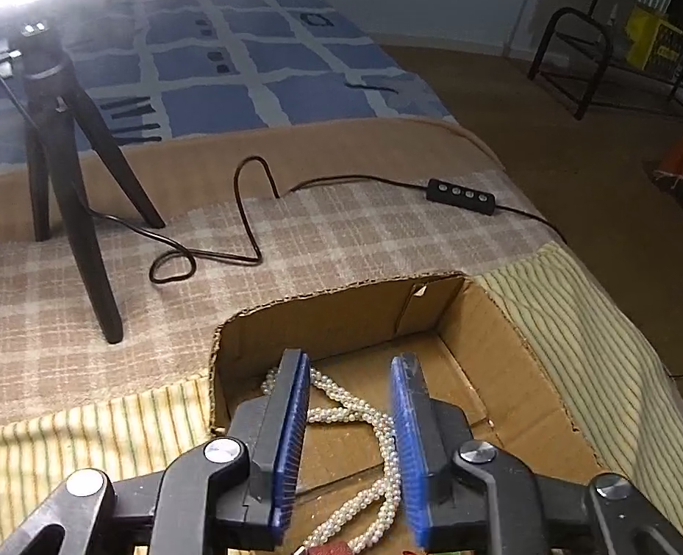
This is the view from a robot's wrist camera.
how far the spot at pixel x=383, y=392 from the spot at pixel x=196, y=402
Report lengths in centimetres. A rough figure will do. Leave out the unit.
12

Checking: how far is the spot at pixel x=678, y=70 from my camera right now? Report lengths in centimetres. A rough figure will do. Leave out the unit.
160

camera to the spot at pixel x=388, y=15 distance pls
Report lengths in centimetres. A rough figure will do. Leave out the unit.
156

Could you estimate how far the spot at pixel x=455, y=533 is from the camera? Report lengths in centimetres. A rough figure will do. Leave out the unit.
7

